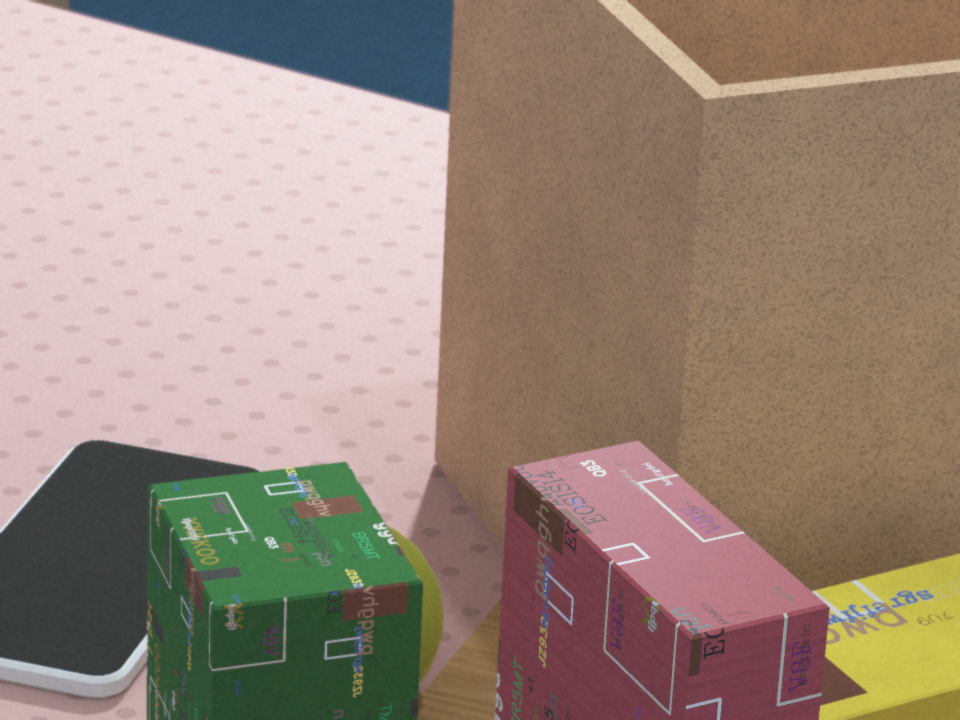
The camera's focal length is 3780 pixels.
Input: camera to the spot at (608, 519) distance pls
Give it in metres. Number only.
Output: 0.909
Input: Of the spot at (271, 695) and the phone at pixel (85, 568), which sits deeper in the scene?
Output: phone at pixel (85, 568)
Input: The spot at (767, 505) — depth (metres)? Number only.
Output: 1.154
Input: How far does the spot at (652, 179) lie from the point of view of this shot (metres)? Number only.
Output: 1.126
